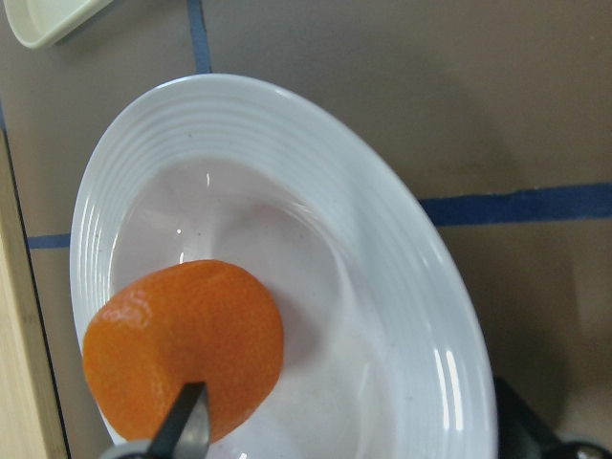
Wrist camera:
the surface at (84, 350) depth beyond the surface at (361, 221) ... 3.1 cm.
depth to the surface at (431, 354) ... 13.2 cm.
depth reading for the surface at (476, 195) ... 14.2 cm.
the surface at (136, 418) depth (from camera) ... 15.3 cm.
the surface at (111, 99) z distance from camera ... 25.5 cm.
